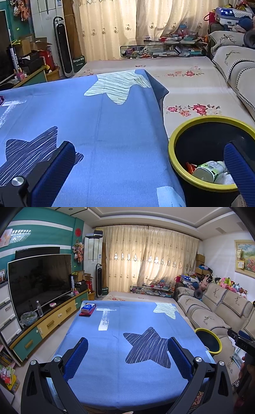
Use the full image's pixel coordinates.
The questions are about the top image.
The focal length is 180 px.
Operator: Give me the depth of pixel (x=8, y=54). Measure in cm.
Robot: 184.5 centimeters
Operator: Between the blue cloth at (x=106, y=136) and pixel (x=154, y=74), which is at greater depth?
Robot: pixel (x=154, y=74)
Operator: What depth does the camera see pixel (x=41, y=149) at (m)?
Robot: 0.352 meters
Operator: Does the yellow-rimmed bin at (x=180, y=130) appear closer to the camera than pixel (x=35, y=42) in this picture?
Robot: yes
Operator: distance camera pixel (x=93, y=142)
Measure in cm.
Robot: 36.1 centimeters
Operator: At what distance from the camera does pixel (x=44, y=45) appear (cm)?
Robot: 230.4 centimeters
